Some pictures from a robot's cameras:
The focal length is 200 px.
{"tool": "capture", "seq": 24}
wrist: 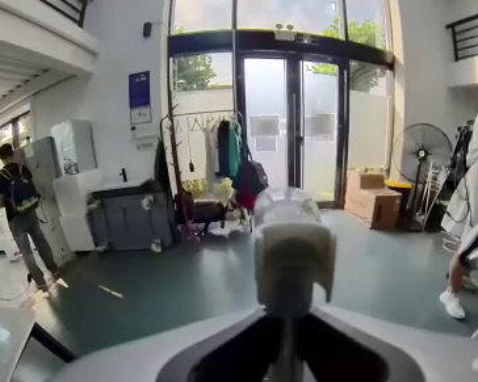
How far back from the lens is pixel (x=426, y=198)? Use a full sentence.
The z-distance from the camera to pixel (x=426, y=198) is 2.2 metres.

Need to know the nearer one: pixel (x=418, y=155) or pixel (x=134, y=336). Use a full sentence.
Out of pixel (x=418, y=155) and pixel (x=134, y=336), closest to the camera is pixel (x=134, y=336).

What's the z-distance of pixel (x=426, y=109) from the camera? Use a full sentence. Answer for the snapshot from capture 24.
The camera sees pixel (x=426, y=109) at a depth of 2.2 metres.

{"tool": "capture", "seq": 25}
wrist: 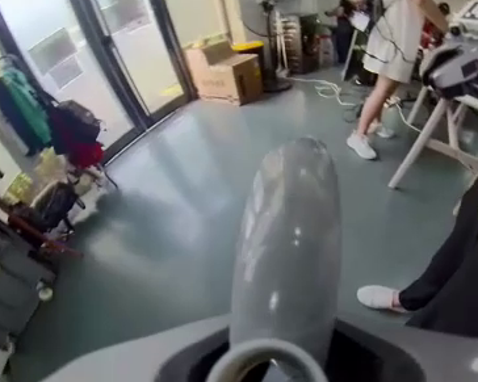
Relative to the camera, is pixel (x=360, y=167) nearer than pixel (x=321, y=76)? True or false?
true

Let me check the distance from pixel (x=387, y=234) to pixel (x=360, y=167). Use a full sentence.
From pixel (x=387, y=234) to pixel (x=360, y=167) it is 0.6 metres.

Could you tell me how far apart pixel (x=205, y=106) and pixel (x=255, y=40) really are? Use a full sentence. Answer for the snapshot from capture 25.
The distance from pixel (x=205, y=106) to pixel (x=255, y=40) is 1.2 metres.

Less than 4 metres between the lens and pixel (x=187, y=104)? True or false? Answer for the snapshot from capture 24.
true

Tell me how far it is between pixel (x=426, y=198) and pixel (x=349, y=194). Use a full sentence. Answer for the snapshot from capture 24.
The direct distance between pixel (x=426, y=198) and pixel (x=349, y=194) works out to 1.2 metres.

